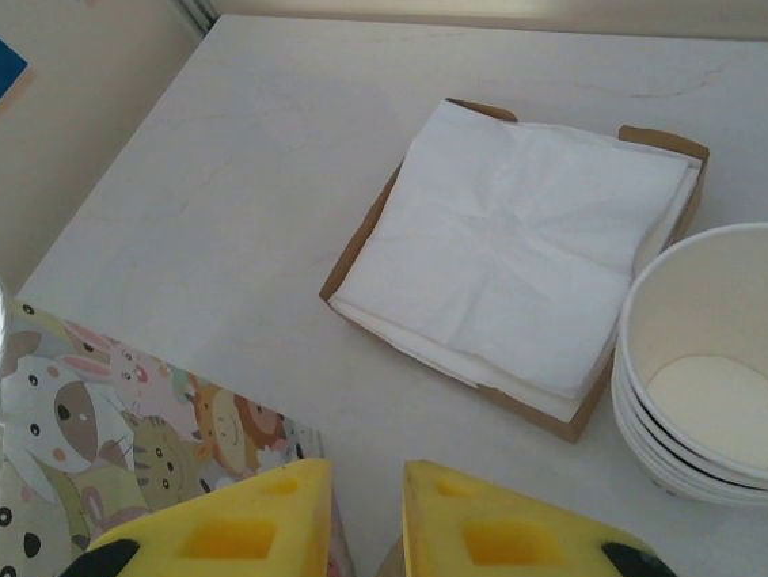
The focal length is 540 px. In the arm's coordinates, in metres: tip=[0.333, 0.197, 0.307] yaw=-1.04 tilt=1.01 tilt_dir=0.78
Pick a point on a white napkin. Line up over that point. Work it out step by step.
White napkin: pixel (490, 272)
Where the gripper would land: (535, 555)
Error right in the picture ≈ -0.003 m
Error up in the picture ≈ 0.181 m
Picture right, in the arm's axes = (cos(yaw), sin(yaw)) = (cos(-1.04), sin(-1.04)) = (0.506, -0.862)
Picture up, in the arm's axes = (-sin(yaw), cos(yaw)) = (0.862, 0.506)
Move = error right × picture right + error up × picture up = -0.003 × (0.506, -0.862) + 0.181 × (0.862, 0.506) = (0.155, 0.094) m
New position = tip + move = (0.333, 0.197) + (0.155, 0.094) = (0.488, 0.291) m
Distance to move = √(0.155² + 0.094²) = 0.181 m
Lined up before moving (within 0.02 m)? 0.181 ≥ 0.02, so no
